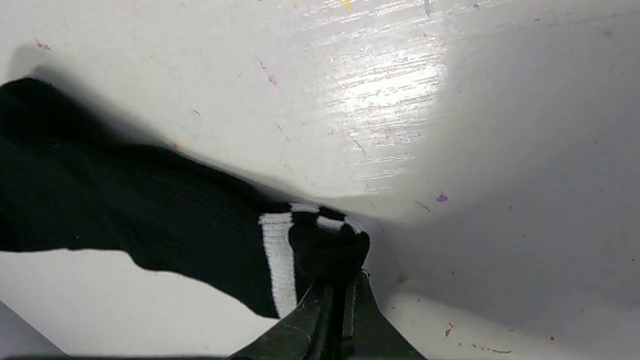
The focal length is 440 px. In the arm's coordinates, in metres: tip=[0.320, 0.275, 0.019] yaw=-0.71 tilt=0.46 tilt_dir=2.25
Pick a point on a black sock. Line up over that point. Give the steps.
Black sock: pixel (76, 188)
Spot straight below the gripper: (355, 263)
Error right in the picture ≈ -0.113 m
Error up in the picture ≈ 0.009 m
Picture right, in the arm's axes = (cos(yaw), sin(yaw)) = (cos(-0.71), sin(-0.71)) = (0.758, -0.652)
Picture up, in the arm's axes = (-sin(yaw), cos(yaw)) = (0.652, 0.758)
Move = error right · picture right + error up · picture up = -0.113 · (0.758, -0.652) + 0.009 · (0.652, 0.758) = (-0.080, 0.080) m
Goal = tip + move = (0.320, 0.275) + (-0.080, 0.080) = (0.240, 0.355) m
Length of the move = √((-0.080)² + 0.080²) = 0.113 m
Already lined up (within 0.02 m)? 0.113 ≥ 0.02, so no
